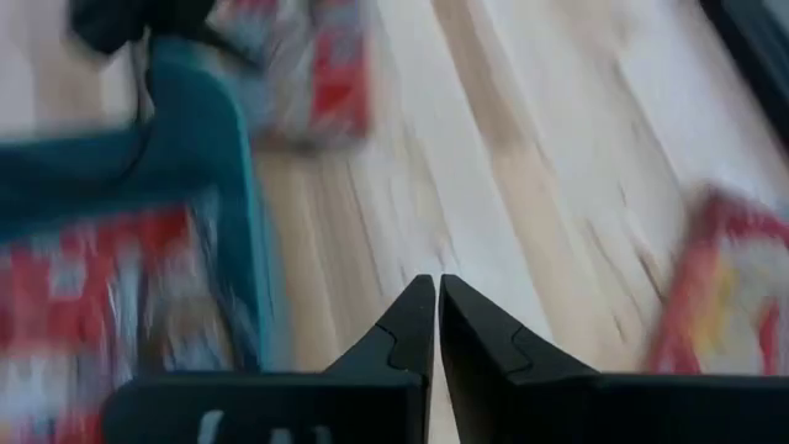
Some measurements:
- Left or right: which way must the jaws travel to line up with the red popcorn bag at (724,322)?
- right
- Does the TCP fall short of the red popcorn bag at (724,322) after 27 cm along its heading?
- no
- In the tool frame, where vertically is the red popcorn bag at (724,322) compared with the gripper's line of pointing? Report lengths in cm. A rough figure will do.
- 9 cm down
